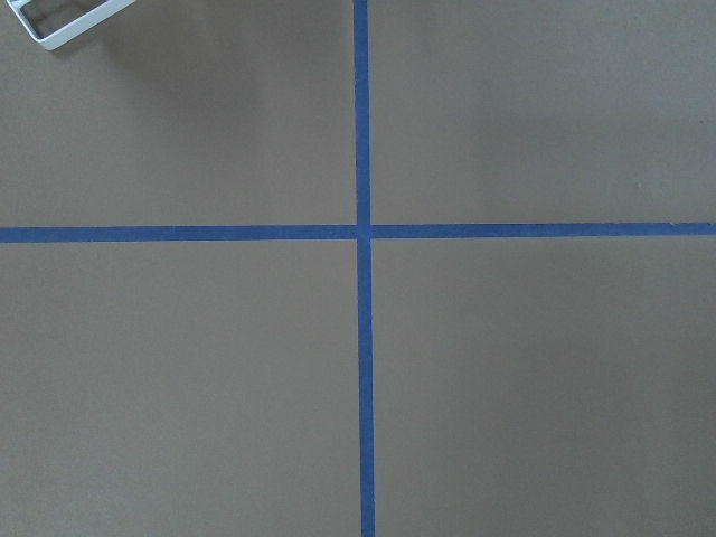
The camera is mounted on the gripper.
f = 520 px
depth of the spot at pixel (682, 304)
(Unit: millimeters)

About 393 mm.

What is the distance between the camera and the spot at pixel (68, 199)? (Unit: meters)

About 0.337 m.

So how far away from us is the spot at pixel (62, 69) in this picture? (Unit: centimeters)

About 33.4 cm.

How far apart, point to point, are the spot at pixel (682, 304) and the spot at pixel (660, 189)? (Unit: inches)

About 3.5 in.

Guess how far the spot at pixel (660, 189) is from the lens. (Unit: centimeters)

About 38.7 cm.

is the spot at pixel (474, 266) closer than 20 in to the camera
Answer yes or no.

Yes.

